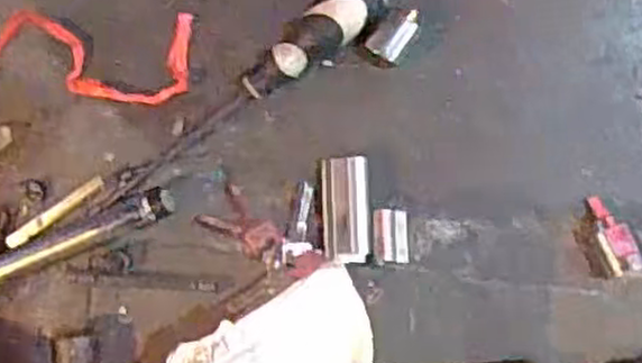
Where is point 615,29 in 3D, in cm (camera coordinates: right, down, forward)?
(19.6, -10.1, 56.4)

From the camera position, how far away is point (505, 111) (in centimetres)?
57.5

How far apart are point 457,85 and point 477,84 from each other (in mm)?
14

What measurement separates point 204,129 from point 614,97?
281mm

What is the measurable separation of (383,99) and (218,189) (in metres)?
0.133

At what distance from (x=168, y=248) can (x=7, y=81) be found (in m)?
0.178

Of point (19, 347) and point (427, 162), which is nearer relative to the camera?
point (427, 162)

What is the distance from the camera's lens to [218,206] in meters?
0.600

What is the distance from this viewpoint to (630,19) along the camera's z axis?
1.847ft

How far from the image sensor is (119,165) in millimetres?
605

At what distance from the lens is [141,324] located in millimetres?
600

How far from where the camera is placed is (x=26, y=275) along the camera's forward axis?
0.621 m

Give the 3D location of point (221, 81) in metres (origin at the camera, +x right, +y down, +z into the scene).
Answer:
(-0.071, -0.071, 0.596)

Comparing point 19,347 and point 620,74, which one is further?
point 19,347

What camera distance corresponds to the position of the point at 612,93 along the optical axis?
0.567 metres

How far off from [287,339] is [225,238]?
0.113m

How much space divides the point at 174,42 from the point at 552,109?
0.266m

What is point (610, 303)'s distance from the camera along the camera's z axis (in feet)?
1.889

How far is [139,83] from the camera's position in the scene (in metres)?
0.597

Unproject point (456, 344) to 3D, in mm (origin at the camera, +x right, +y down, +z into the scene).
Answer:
(91, 110, 572)

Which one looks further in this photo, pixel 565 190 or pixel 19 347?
pixel 19 347
